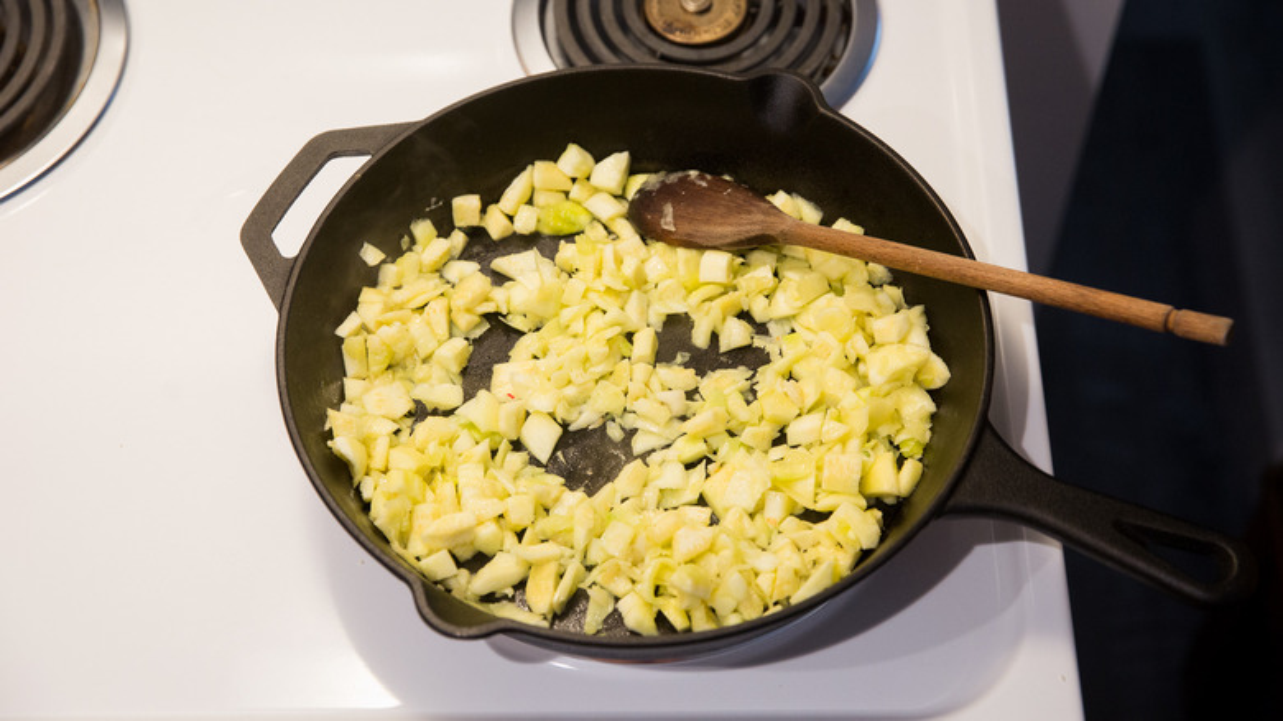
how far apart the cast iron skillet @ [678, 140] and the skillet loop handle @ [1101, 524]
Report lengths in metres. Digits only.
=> 0.293
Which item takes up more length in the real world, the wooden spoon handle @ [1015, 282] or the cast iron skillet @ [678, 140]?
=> cast iron skillet
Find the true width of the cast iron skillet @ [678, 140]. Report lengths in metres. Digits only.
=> 0.292
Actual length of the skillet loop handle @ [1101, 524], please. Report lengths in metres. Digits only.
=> 0.124
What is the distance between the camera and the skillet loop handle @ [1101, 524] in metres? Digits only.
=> 0.599
